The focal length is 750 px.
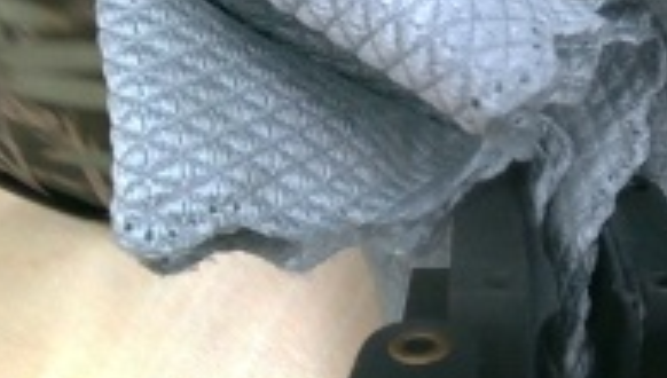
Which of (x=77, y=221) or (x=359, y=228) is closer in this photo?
(x=359, y=228)

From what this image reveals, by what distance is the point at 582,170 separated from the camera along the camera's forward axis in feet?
0.29

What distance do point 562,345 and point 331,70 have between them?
43 mm

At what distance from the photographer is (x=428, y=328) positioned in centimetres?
7.0

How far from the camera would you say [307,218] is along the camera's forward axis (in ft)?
0.30

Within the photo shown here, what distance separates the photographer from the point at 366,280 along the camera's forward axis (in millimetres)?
148

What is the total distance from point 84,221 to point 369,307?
5.8 centimetres

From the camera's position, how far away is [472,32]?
72 mm

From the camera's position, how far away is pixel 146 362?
0.15m

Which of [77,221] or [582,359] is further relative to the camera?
[77,221]

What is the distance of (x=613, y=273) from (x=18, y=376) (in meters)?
0.11

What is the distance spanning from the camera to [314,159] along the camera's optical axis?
90 mm

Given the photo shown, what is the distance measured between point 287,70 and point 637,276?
4.5 centimetres

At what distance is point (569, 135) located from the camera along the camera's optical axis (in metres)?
0.09

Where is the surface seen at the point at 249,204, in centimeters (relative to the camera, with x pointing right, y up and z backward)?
(-0.9, -0.2, -8.8)

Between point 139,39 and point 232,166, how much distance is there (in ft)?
0.05

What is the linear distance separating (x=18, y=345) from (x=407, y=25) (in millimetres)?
110

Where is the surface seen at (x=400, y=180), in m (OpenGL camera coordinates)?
(0.009, 0.001, -0.093)

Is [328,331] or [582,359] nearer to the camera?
[582,359]

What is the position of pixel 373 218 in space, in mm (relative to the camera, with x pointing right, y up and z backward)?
(5, -4, -92)

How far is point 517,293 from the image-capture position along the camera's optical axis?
0.241 ft
